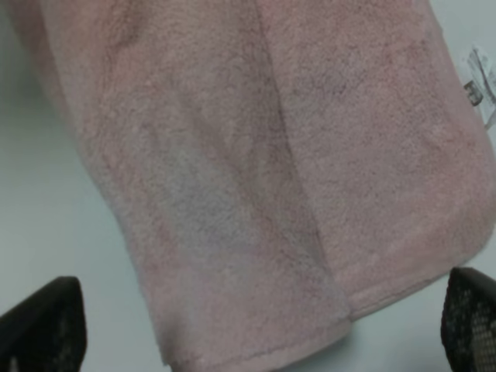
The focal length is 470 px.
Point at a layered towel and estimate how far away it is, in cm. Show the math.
Position in the image: (271, 171)
Edges: (105, 200), (445, 46)
Apparent size = sqrt((445 - 105)^2 + (200 - 46)^2) = 373 px
Real size ≈ 16.0 cm
Depth = focal length * real size / apparent size = 470 * 16.0 / 373 = 20.2 cm
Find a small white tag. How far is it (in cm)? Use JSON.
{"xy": [480, 86], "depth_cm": 21.0}
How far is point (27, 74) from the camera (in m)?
0.21
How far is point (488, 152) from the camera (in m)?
0.21
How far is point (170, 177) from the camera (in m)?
0.18
